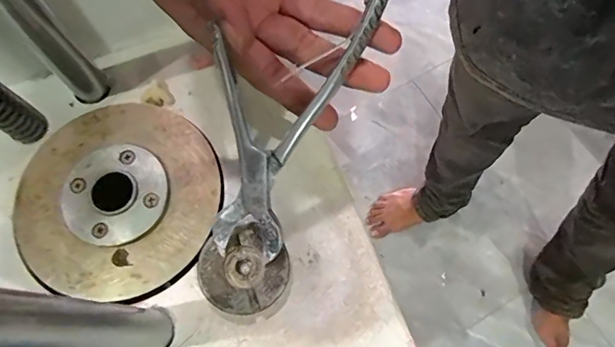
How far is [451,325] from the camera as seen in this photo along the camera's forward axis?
1.019 metres

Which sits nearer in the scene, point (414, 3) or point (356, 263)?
point (356, 263)

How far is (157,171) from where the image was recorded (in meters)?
0.293

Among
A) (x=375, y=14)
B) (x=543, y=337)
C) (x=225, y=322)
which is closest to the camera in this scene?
(x=375, y=14)

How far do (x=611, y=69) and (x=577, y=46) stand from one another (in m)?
0.036

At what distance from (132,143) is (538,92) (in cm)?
40.9

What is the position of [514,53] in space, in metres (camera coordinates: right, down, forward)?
(0.211, -0.122, 0.459)

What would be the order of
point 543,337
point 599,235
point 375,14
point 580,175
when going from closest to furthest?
point 375,14 → point 599,235 → point 543,337 → point 580,175

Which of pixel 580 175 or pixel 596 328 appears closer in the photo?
pixel 596 328

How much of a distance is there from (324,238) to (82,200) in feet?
0.512

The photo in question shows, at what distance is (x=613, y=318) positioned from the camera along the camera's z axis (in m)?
1.022

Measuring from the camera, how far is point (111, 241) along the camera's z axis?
0.279m

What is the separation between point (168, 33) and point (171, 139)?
0.277 ft

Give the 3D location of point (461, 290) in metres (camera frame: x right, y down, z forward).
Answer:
(0.358, 0.271, 1.044)

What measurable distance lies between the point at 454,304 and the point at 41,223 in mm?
943

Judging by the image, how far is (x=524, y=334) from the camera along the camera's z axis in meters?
1.003

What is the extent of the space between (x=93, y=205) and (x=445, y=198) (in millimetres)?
820

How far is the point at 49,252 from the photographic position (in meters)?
0.282

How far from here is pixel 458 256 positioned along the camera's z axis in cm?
106.5

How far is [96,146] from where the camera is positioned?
304 mm

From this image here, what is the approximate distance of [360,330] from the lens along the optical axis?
0.268 metres

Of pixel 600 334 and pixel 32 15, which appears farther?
pixel 600 334

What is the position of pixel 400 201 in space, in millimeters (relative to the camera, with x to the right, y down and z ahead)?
(222, 67, 1070)
